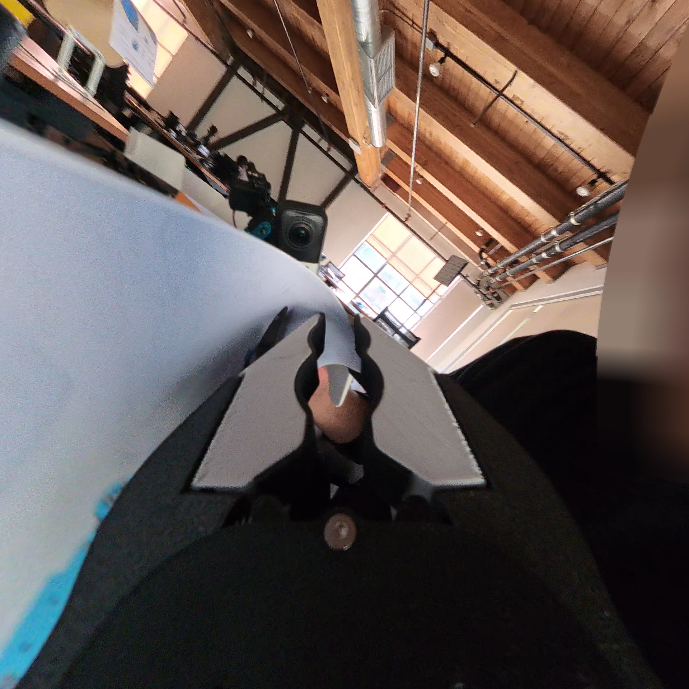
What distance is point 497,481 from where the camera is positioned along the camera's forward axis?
0.210 feet

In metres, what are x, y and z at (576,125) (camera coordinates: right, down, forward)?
(1.981, -1.865, 2.465)

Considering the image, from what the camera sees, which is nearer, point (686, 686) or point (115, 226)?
point (115, 226)

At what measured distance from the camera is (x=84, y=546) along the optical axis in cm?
13.3

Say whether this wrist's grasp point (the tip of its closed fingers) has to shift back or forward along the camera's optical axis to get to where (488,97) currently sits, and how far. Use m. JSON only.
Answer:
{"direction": "forward", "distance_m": 2.993}

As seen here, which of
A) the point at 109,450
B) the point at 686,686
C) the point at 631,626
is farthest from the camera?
the point at 631,626

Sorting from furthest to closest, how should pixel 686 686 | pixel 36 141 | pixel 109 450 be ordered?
pixel 686 686, pixel 109 450, pixel 36 141

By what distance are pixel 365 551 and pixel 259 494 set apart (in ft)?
0.084

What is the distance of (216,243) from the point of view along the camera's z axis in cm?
10.9

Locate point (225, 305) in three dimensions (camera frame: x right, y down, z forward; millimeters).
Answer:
(-52, -17, 126)

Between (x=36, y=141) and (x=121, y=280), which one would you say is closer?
(x=36, y=141)

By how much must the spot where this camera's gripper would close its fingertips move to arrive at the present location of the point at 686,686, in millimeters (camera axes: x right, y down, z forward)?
(181, 196, 1)

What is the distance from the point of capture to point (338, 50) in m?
3.371

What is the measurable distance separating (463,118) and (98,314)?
186.65 inches

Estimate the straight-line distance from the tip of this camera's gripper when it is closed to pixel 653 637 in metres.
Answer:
0.262

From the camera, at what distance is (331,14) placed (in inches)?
116.65

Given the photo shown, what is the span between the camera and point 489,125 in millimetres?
3501

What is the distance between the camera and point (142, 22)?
1079 millimetres

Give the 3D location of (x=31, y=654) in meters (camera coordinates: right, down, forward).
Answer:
(-0.129, 0.127, 0.119)

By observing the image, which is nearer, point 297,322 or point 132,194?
point 132,194

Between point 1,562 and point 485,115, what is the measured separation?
4683mm

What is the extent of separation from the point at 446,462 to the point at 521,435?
0.940 feet

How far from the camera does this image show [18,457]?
0.307 feet

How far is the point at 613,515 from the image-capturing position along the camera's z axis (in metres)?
0.217

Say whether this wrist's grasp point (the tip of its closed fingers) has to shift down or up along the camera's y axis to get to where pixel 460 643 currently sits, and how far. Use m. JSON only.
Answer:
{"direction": "down", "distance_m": 0.056}

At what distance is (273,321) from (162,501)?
0.088 metres

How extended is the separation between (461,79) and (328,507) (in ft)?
14.795
